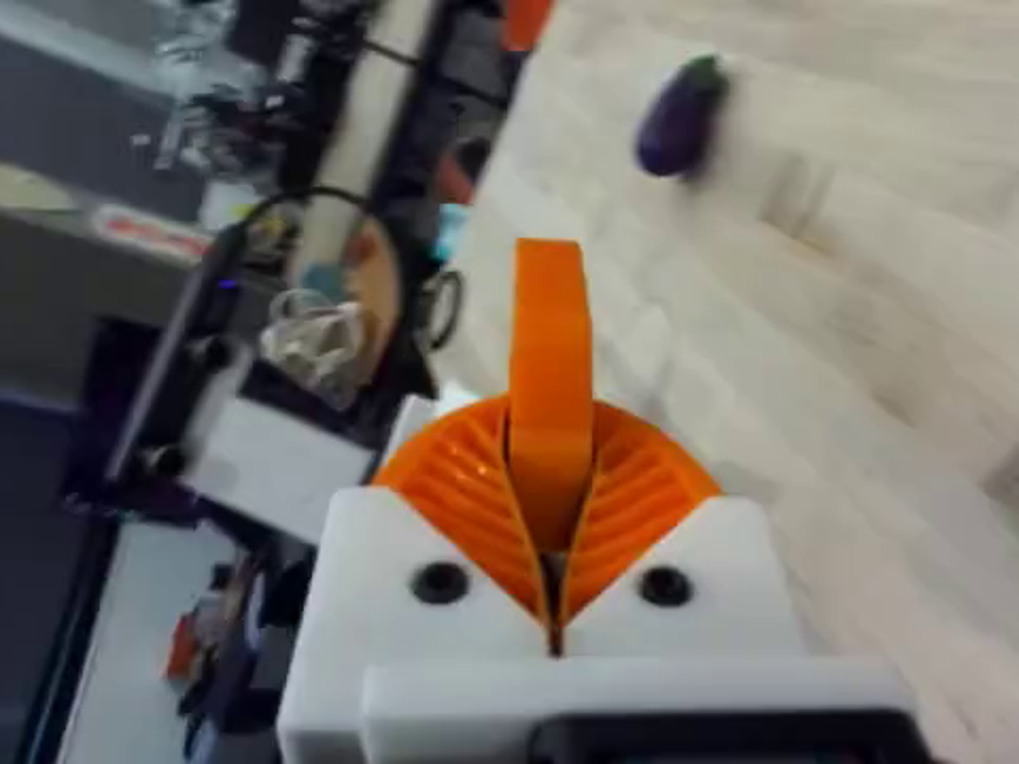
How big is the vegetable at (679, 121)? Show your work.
Actual span ≈ 8.9 cm
Edge pixels: (660, 174), (705, 55)
Apparent span = √((705 − 660)² + (174 − 55)²) = 127 px
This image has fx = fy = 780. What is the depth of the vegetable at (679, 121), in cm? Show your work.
Depth = focal length × actual span / apparent span = 780 × 8.9 / 127 = 54.7 cm
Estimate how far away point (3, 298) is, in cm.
291.1
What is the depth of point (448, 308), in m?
0.92
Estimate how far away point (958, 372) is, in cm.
34.0
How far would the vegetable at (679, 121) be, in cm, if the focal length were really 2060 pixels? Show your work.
Depth = focal length × actual span / apparent span = 2060 × 8.9 / 127 = 144.4 cm
